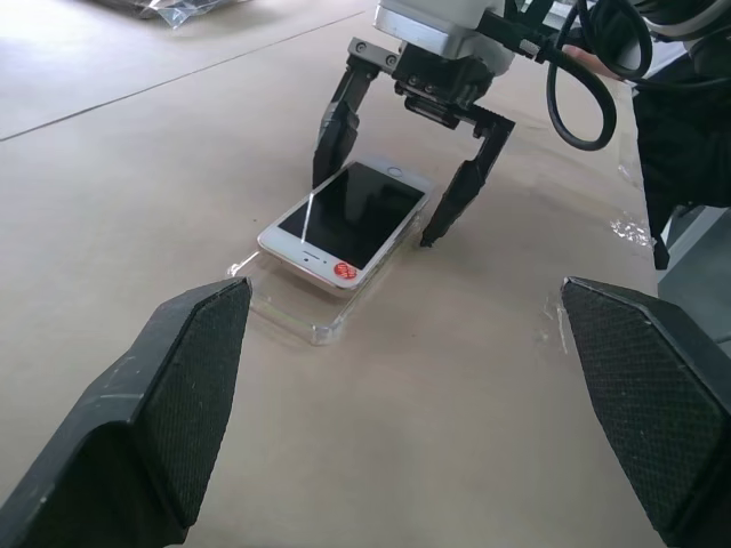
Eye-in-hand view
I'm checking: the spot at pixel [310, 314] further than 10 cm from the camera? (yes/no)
yes

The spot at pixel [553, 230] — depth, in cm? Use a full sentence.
From the lens, the spot at pixel [553, 230] is about 30.7 cm away.

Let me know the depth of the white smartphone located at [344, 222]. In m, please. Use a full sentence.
The distance from the camera to the white smartphone located at [344, 222] is 0.242 m.

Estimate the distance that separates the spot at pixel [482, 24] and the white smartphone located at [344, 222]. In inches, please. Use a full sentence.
The direct distance between the spot at pixel [482, 24] and the white smartphone located at [344, 222] works out to 4.4 in.

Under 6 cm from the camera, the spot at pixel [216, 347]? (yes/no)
no

